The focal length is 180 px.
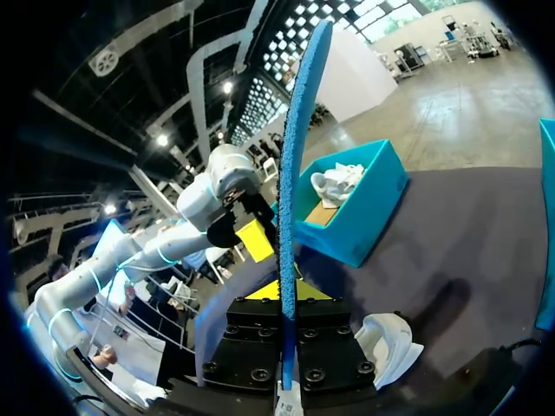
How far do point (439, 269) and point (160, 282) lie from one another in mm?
4829

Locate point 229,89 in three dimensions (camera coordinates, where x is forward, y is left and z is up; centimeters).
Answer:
(595.9, 247.9, 508.5)

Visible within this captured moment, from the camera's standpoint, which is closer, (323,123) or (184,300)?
(184,300)

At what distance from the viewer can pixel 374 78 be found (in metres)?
3.868

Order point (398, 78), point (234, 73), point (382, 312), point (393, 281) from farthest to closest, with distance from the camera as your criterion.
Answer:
1. point (234, 73)
2. point (398, 78)
3. point (393, 281)
4. point (382, 312)

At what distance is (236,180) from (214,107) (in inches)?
318.34

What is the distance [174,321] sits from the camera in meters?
2.383

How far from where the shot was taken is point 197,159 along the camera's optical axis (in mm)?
6724

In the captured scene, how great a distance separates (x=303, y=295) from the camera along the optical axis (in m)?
0.091

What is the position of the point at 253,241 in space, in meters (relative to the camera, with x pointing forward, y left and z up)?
(0.180, 0.036, -0.028)

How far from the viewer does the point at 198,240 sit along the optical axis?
17.22 inches

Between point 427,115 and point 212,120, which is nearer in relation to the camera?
point 427,115

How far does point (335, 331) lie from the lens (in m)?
0.068

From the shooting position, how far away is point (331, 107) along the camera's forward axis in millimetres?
5207

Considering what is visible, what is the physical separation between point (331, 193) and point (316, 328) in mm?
504

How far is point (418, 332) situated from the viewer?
0.179 metres

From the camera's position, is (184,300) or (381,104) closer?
(184,300)

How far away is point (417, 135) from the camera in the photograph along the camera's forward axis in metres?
1.896

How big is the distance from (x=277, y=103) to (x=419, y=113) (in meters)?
5.908

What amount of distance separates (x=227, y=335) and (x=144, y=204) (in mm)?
7830

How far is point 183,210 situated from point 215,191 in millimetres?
116

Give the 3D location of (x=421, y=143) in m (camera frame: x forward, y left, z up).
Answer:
(1.732, -1.664, 0.880)

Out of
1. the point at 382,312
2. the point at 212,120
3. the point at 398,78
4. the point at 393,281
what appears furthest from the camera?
the point at 212,120
